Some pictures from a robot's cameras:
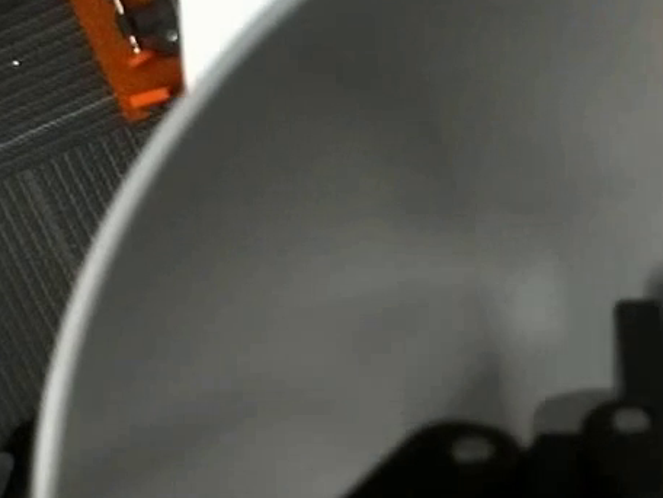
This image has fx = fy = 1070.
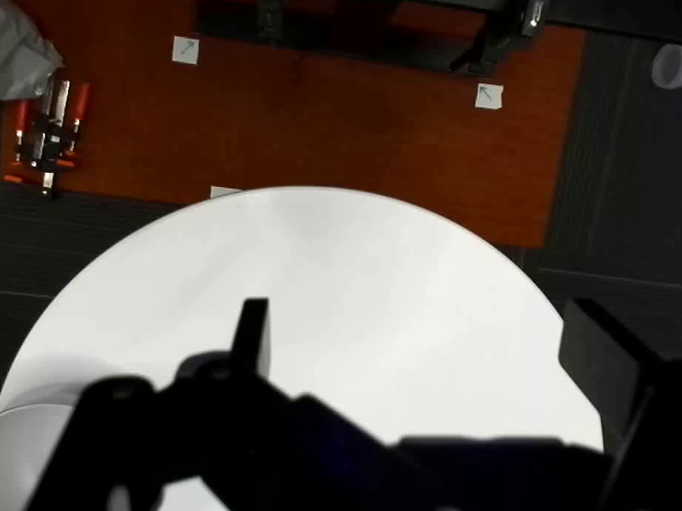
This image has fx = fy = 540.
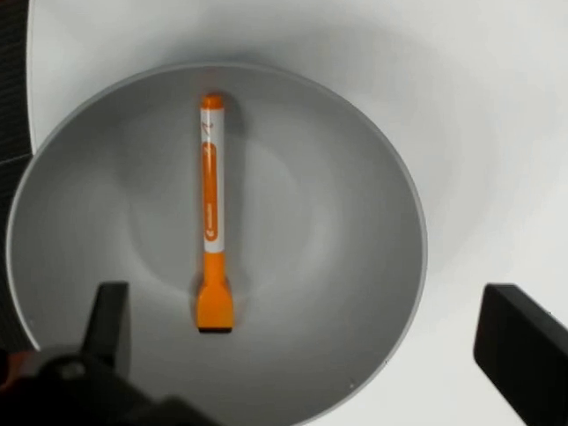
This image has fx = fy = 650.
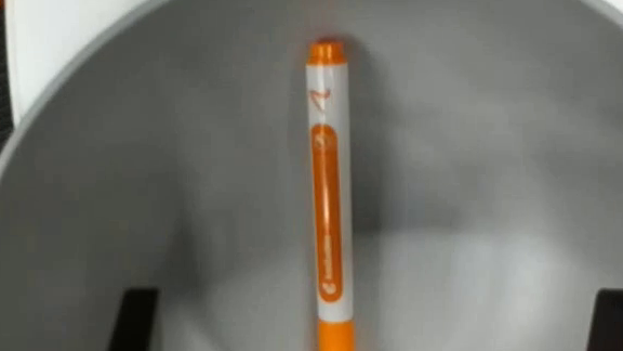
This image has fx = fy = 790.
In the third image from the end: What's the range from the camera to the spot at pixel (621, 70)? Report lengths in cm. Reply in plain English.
126 centimeters.

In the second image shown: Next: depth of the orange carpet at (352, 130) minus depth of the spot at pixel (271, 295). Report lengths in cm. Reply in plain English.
It's 72 centimeters deeper.

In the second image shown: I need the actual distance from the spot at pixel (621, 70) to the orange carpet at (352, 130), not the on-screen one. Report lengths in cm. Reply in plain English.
My estimate is 62 centimeters.

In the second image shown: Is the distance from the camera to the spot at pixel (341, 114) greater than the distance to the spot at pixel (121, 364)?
Yes.

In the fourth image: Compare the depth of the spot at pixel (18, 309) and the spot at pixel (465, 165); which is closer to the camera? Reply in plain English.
That's the spot at pixel (18, 309).

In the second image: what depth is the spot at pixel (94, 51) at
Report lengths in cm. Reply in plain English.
Estimated at 112 centimeters.

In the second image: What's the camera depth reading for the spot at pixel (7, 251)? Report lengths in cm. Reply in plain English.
That's 115 centimeters.

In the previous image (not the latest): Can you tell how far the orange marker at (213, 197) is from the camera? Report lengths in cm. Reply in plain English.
That's 31 centimeters.

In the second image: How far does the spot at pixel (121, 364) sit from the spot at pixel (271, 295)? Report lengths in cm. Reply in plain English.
Somewhere around 15 centimeters.

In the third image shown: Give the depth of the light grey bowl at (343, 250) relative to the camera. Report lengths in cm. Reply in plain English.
32 centimeters from the camera.

